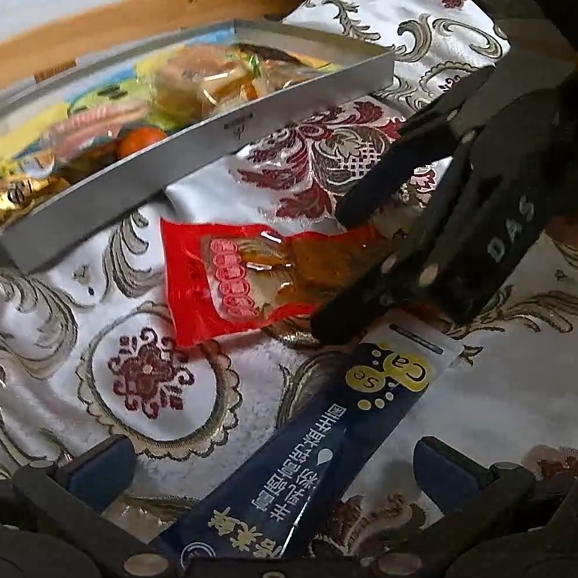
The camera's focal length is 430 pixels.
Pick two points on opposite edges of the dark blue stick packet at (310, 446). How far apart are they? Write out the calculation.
Physical size ≈ 3.2 cm
Opposite edges: (288, 423), (349, 486)
Size in pixels = √((349 − 288)² + (486 − 423)²) = 88 px
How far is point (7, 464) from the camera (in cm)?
13.9
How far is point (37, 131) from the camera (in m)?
0.34
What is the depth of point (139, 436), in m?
0.16
